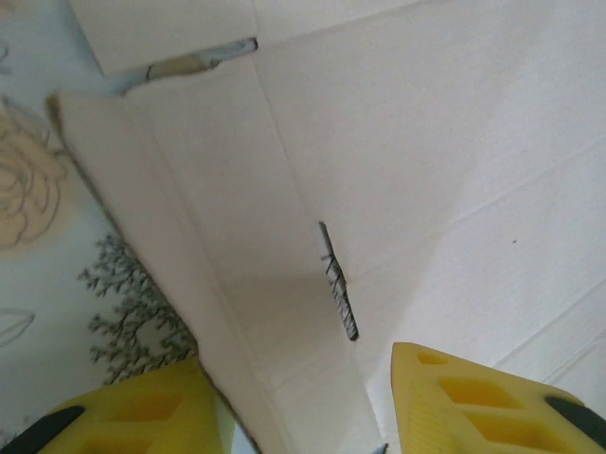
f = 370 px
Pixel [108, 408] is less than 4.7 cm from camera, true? no
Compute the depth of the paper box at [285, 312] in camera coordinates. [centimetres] Roughly 11.1 cm.
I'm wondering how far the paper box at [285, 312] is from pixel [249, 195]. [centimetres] Roughly 3.7 cm in a straight line.
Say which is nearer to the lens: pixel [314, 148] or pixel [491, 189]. Pixel [314, 148] is closer.
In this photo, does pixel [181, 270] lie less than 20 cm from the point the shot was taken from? yes
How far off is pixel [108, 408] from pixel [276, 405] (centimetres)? approx 6.1 cm
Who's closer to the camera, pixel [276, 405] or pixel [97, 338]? Closer: pixel [97, 338]
